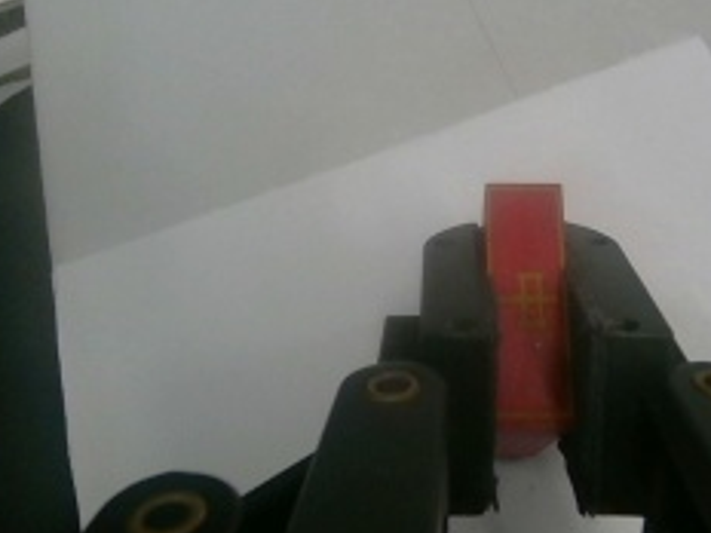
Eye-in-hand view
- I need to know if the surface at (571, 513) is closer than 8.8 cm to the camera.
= No.
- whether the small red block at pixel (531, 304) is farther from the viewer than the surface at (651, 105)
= No.
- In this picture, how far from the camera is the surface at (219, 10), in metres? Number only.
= 0.172
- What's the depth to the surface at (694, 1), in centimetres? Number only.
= 14.3
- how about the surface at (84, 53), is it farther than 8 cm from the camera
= Yes.
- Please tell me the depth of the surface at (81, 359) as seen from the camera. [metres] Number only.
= 0.142
